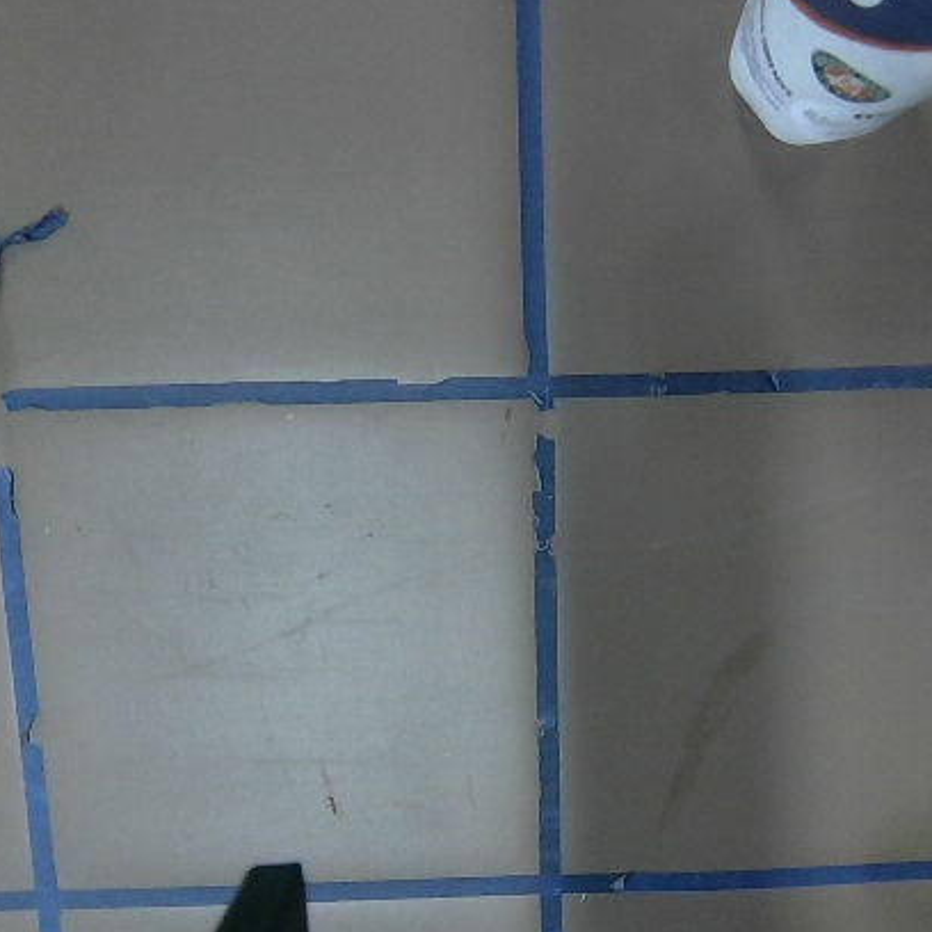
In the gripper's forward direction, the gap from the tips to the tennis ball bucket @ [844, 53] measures 18.9 cm.
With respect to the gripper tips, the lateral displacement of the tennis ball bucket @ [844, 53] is 8.0 cm right.
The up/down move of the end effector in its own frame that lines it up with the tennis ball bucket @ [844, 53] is 17.7 cm up.
